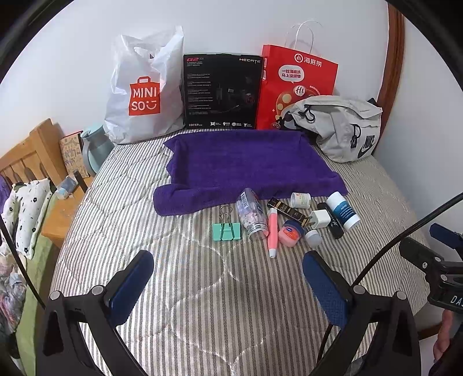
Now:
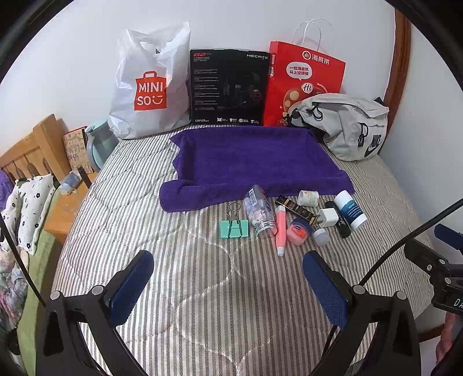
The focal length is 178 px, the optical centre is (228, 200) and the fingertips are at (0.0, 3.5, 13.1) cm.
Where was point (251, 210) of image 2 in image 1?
[244, 212]
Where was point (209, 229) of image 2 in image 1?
[201, 232]
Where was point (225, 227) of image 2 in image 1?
[218, 230]
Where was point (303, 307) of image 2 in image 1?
[296, 307]
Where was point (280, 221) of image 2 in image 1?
[272, 223]
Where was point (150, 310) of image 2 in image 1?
[145, 312]
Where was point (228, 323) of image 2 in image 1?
[221, 324]
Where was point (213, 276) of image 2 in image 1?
[206, 278]
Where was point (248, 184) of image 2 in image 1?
[240, 187]
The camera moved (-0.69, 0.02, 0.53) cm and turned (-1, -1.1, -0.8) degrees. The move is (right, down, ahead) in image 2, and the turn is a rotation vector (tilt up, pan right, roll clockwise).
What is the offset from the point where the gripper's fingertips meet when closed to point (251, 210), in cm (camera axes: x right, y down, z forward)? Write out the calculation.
In image 1: (244, 212)
Lens distortion: small
Without the rotation = (244, 212) rotated by (1, 1.1, 0.8) degrees = (247, 209)
Parallax in x = 247 − 251 = -4 px, too small to triangulate
Depth by eye ≈ 27.0 cm
Right of the camera = (x − centre x) × depth ÷ focal length = (251 − 228) × 27.0 ÷ 178 = 3.5 cm
Down from the camera = (y − centre y) × depth ÷ focal length = (210 − 200) × 27.0 ÷ 178 = 1.5 cm
From the fingertips = (right, down, depth) − fingertips = (3.5, 1.5, 27.0) − (0.0, 3.5, 13.1) = (3.5, -2.0, 13.9) cm
Between the fingers? no
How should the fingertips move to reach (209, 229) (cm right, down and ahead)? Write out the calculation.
In image 1: (201, 232)
Lens distortion: small
Without the rotation = (201, 232) rotated by (1, 1.1, 0.8) degrees = (204, 228)
Parallax in x = 204 − 209 = -5 px, too small to triangulate
Depth by eye ≈ 27.2 cm
Right of the camera ≈ -3.1 cm
Down from the camera ≈ 4.5 cm
From the fingertips = (right, down, depth) − fingertips = (-3.1, 4.5, 27.2) − (0.0, 3.5, 13.1) = (-3.1, 1.0, 14.1) cm
Between the fingers? no
